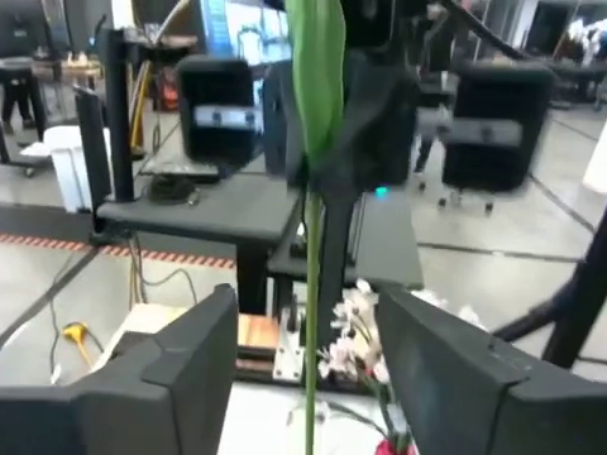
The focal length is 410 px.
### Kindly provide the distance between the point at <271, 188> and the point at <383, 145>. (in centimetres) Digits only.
96.6

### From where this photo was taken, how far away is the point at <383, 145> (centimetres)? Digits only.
18.3

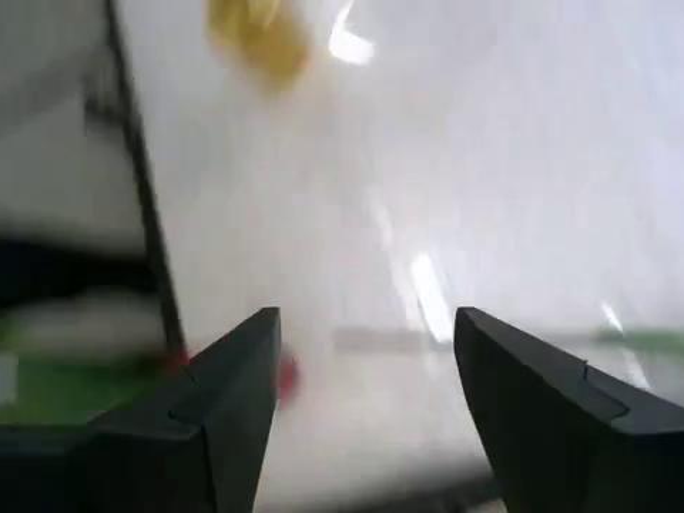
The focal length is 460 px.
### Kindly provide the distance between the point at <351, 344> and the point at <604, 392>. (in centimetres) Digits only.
35.4

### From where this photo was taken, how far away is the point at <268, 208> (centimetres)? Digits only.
47.0

